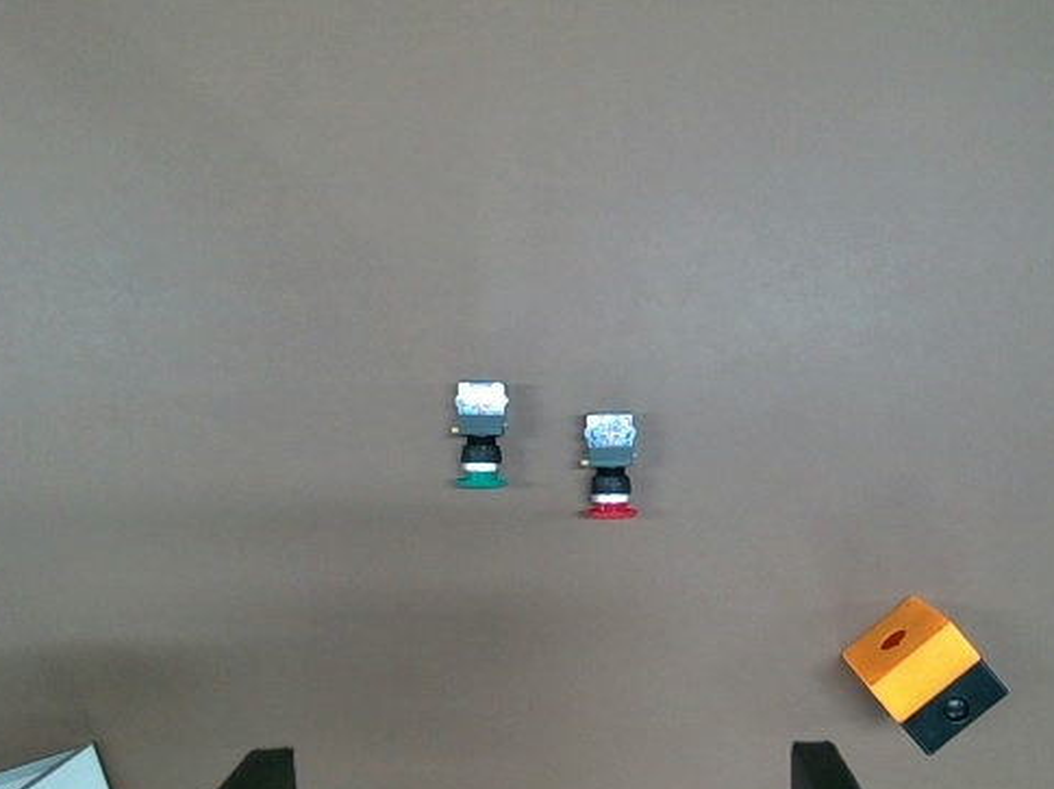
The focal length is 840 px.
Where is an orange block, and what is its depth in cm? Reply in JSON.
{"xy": [916, 650], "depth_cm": 56.3}
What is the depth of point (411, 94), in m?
0.605
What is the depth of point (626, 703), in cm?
65.1
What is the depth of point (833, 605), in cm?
63.9
